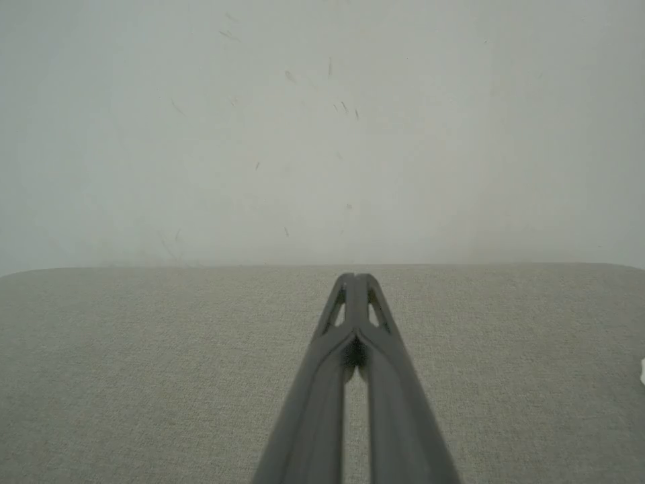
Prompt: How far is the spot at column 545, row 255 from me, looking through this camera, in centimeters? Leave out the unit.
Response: 54.5

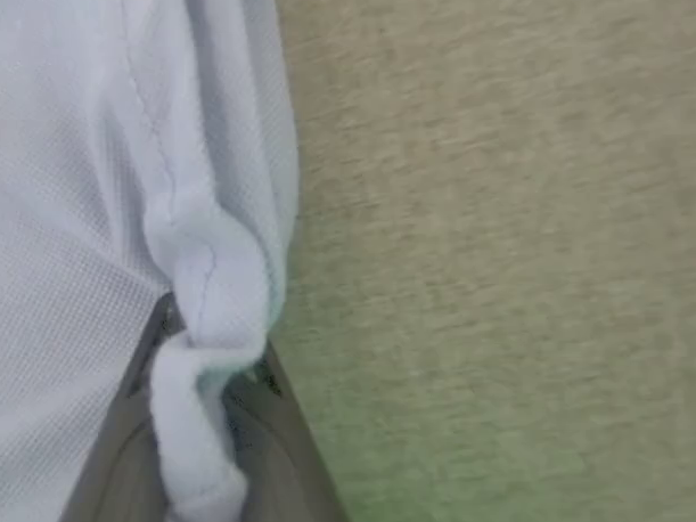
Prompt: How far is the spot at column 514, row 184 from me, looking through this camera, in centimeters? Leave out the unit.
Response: 10.9

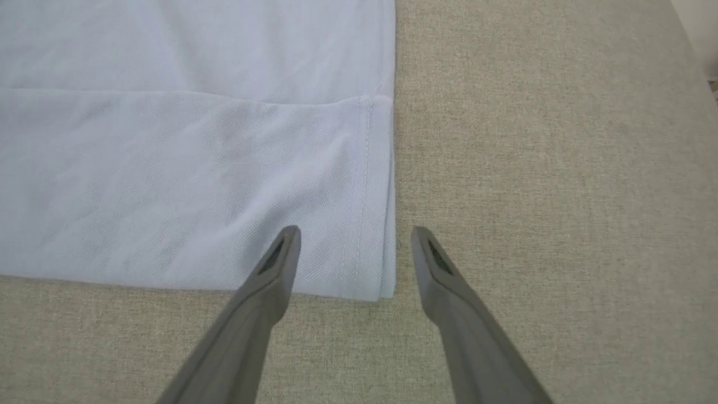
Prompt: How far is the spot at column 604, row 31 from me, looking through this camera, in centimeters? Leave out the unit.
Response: 22.6

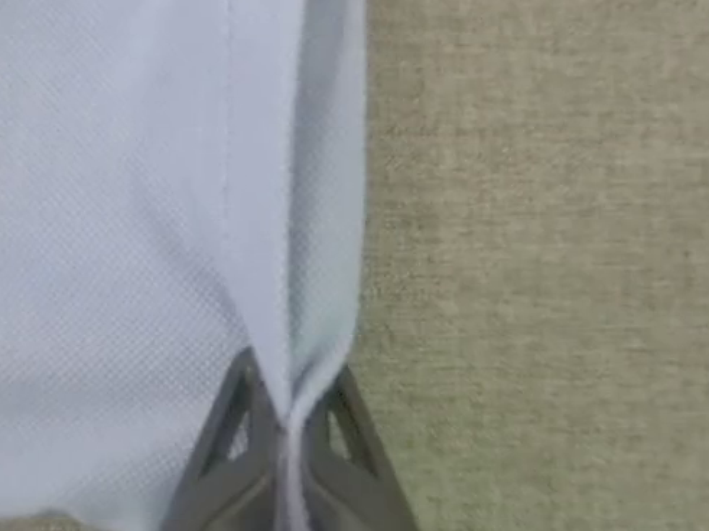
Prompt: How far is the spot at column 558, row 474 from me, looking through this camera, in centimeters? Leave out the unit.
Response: 12.6

